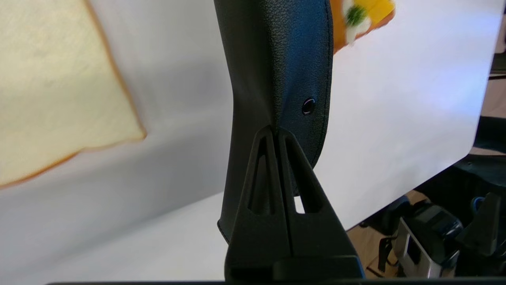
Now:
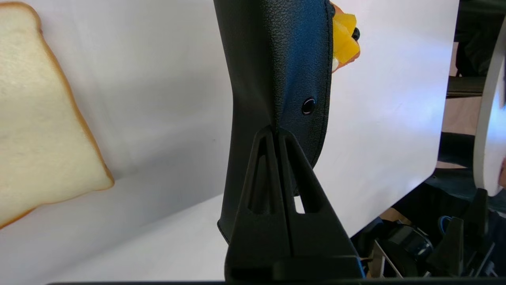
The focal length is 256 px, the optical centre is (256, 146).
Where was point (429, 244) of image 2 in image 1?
[459, 224]
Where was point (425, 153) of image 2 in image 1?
[460, 133]
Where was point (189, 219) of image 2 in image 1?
[213, 179]
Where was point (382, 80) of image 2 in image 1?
[416, 51]
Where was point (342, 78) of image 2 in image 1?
[368, 48]
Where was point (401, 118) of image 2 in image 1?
[435, 94]
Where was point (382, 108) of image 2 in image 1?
[414, 81]
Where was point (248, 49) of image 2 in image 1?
on the gripper
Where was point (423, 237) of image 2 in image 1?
[453, 217]
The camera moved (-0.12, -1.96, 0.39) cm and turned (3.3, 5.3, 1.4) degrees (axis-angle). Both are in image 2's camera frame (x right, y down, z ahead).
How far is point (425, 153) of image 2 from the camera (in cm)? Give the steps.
In image 1: (460, 133)
Lens distortion: small
Corrected for the turn = (460, 133) rotated by (-3.3, -5.3, -1.4) degrees = (423, 144)
Shift in y = 144 - 153 = -9 px, too small to triangulate
Estimated depth ≈ 52.7 cm
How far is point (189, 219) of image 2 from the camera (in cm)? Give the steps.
In image 1: (213, 179)
Lens distortion: small
Corrected for the turn = (213, 179) rotated by (-3.3, -5.3, -1.4) degrees = (189, 196)
Shift in y = 196 - 219 = -23 px
Pixels from centre = 196 - 146 = 50 px
Depth = (focal length * move down - pixels from centre * move ahead) / shift = (256 * (-1.96) - 50 * 0.39) / (-23) = (-501.76 - 19.5) / (-23) = -521.26 / (-23) = 22.7 cm
